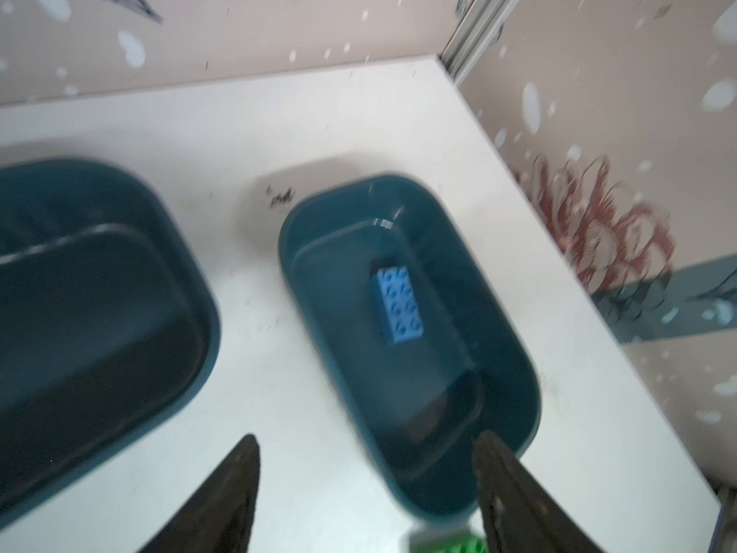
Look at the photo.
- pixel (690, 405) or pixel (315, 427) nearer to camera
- Pixel (315, 427)
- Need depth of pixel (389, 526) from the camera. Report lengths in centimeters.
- 25.3 centimeters
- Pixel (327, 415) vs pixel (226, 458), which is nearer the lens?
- Pixel (226, 458)
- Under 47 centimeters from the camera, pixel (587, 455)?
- Yes
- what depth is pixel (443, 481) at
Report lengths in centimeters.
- 24.9 centimeters
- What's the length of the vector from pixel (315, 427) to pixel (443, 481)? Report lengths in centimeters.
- 10.8 centimeters
